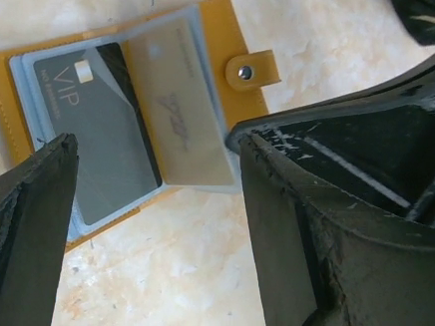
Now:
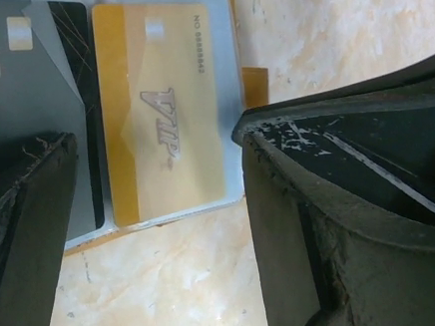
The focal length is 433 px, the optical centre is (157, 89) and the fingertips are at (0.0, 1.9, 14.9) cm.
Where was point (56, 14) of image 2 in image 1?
[103, 54]
